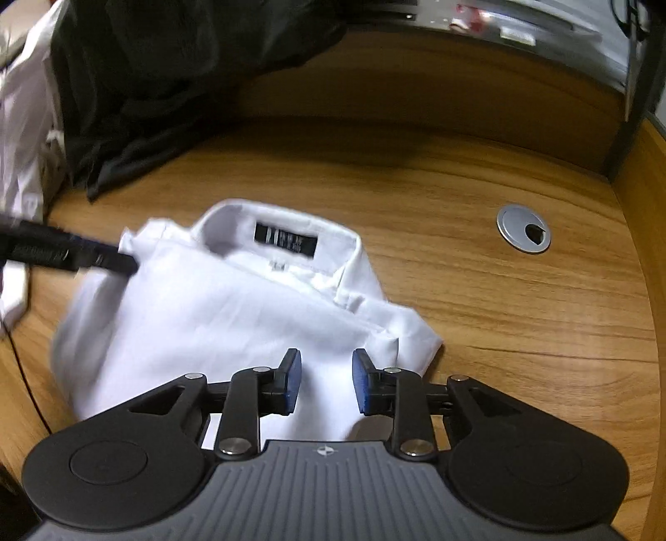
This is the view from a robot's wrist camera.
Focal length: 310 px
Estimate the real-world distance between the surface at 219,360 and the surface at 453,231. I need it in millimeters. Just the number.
207
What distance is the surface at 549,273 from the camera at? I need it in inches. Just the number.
8.4
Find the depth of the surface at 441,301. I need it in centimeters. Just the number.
21.8
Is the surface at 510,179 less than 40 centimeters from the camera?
Yep.
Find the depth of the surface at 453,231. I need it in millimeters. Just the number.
249
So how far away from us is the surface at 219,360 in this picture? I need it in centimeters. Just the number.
15.6
